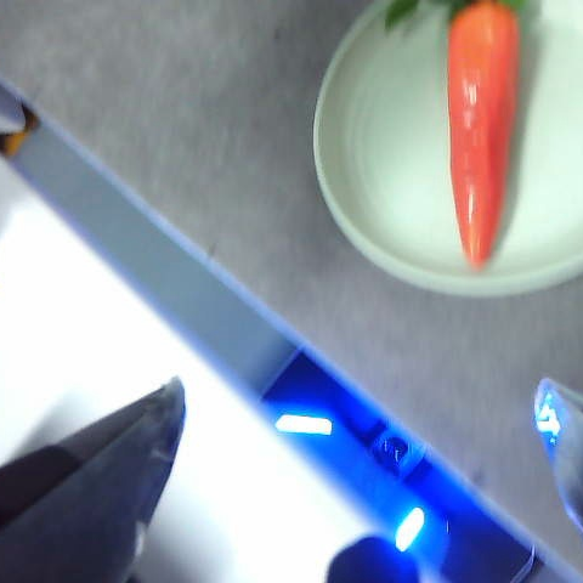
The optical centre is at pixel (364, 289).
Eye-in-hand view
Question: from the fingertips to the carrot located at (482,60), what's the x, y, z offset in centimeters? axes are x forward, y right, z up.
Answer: (14.6, 6.0, 14.3)

